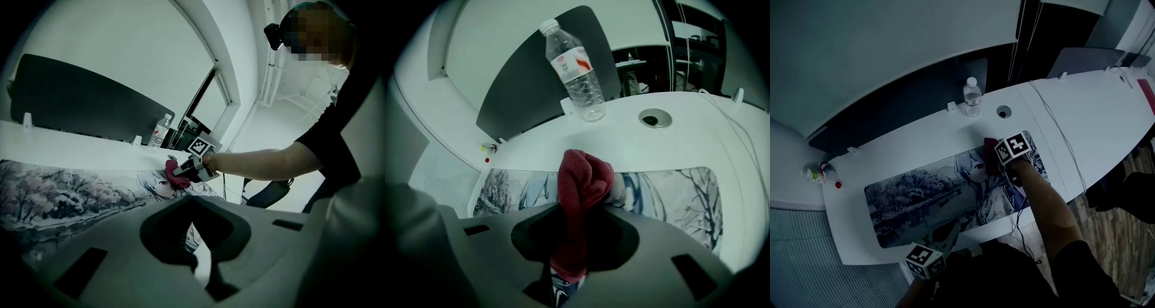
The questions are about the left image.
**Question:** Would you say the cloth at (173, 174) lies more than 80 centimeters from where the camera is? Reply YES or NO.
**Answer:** NO.

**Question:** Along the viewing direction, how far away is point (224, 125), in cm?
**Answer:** 149.4 centimeters.

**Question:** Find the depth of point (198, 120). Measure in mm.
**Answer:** 1144 millimeters.

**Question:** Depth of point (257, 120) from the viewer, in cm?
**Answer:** 221.6 centimeters.

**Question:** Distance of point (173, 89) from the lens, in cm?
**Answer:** 61.7 centimeters.

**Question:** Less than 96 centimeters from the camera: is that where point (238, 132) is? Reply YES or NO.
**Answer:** NO.

